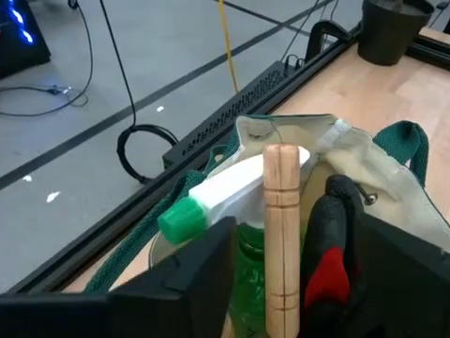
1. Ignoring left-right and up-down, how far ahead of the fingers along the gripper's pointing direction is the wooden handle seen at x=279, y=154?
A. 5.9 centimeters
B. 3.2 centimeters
B
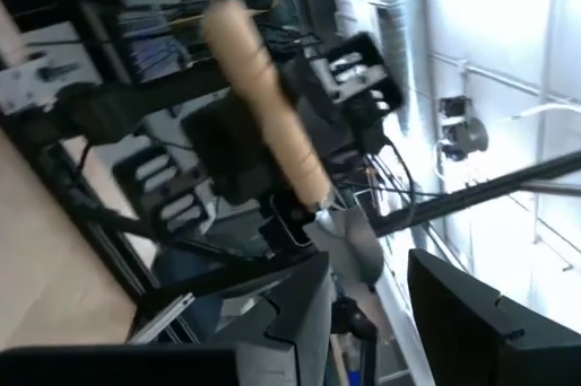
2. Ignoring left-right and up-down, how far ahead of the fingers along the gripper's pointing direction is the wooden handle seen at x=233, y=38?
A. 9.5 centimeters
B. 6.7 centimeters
B
